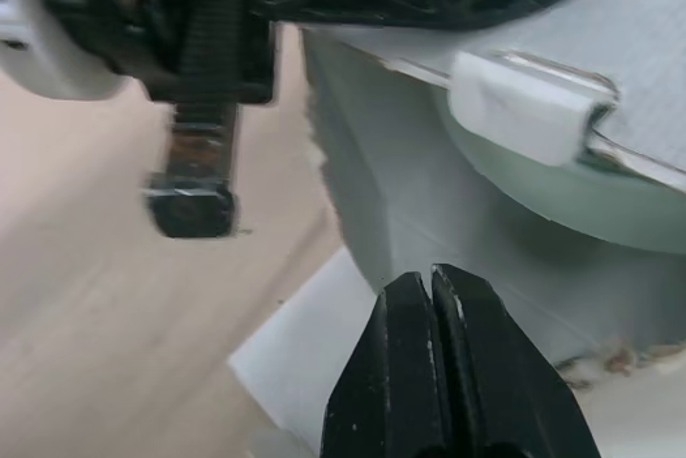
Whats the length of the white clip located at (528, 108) about 2.9 centimeters
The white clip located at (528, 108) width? about 1.9 centimeters
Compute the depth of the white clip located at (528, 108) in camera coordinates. about 9.8 centimeters
